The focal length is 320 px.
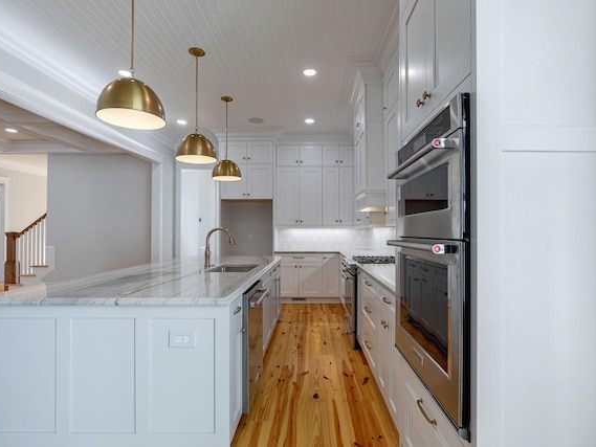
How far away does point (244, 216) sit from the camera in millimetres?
6290

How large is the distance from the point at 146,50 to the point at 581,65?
3333 mm

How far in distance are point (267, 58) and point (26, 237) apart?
628 centimetres

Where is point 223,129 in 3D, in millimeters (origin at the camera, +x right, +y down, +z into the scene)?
(-1238, -1575, 5411)

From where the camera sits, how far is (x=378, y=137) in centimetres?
349

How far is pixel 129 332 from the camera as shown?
1.66 meters

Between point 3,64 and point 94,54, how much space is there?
2.36 feet

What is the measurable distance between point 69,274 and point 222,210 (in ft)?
10.0

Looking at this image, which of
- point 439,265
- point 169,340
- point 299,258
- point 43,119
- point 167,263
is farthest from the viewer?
point 299,258

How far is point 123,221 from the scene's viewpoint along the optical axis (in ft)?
19.6

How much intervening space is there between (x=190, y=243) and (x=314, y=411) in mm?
4758

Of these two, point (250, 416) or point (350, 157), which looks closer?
point (250, 416)

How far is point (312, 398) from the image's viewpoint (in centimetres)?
237

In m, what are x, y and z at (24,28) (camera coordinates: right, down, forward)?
(-2.24, -1.60, 2.69)

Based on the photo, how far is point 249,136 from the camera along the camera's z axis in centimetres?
555

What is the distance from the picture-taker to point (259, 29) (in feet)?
8.98

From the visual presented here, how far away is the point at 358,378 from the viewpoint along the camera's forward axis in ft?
8.83

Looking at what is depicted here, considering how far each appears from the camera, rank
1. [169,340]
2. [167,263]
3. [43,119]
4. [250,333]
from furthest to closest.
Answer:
1. [43,119]
2. [167,263]
3. [250,333]
4. [169,340]

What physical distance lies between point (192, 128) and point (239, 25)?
300 centimetres

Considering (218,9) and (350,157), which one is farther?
(350,157)

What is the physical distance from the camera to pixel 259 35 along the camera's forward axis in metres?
2.81

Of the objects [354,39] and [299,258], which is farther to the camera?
[299,258]

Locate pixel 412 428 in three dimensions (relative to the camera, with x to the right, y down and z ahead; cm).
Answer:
(51, 92, 144)
